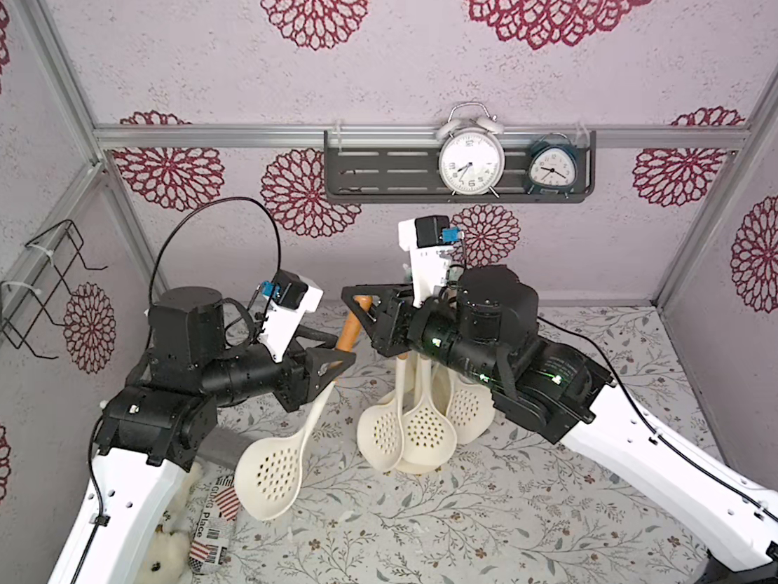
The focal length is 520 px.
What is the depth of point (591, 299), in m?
1.269
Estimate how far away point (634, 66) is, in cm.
86.9
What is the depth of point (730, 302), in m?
1.034
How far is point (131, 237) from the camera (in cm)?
109.3
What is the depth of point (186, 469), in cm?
47.9
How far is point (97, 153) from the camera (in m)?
0.951
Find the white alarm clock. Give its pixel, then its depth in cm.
(472, 157), 88.7 cm
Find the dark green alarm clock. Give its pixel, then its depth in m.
(554, 168), 0.915 m
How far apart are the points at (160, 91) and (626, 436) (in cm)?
91.6
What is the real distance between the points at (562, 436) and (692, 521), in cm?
12.9
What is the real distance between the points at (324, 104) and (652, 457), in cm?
79.0
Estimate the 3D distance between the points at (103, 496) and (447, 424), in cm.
53.8
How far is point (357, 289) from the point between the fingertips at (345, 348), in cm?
9.7
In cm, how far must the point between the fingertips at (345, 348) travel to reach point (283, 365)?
10.6
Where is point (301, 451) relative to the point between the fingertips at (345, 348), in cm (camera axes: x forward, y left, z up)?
4.6, 6.2, -13.7
